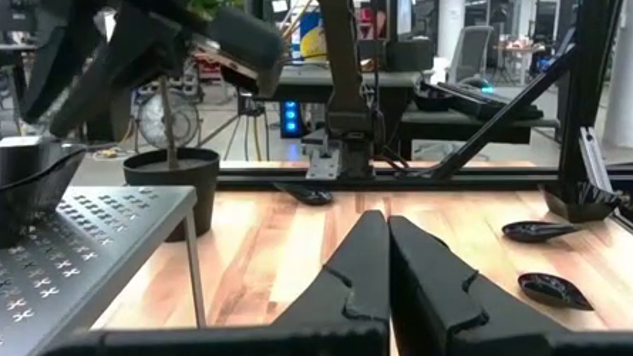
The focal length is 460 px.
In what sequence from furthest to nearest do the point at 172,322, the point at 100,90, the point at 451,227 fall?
the point at 451,227
the point at 172,322
the point at 100,90

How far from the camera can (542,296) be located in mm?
461

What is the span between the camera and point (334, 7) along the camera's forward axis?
62.7 centimetres

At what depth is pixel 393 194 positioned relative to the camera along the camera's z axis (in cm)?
75.5

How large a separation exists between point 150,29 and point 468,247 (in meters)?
0.461

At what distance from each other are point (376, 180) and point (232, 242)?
0.282 m

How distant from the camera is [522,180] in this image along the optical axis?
0.764 m

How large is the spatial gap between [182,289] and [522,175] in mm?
583

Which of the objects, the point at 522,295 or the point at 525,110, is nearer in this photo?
the point at 522,295

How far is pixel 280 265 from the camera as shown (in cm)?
55.8

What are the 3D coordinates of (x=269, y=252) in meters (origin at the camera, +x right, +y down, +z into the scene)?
(-0.058, 0.093, 0.589)

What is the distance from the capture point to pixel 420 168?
0.824m

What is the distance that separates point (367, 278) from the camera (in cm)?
7.3

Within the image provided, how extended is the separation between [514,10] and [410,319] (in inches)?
172.60

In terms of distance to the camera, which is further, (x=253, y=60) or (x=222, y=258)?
(x=222, y=258)

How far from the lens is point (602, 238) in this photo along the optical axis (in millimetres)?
581

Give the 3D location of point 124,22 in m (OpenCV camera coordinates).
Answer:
(-0.104, -0.085, 0.253)

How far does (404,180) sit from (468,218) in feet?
0.505

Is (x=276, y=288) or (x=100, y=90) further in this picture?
(x=276, y=288)

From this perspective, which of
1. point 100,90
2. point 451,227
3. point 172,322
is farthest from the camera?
point 451,227

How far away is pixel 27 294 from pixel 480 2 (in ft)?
14.106

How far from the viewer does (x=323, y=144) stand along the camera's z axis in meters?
0.825

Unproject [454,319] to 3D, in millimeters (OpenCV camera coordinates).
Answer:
(19, 19, 62)
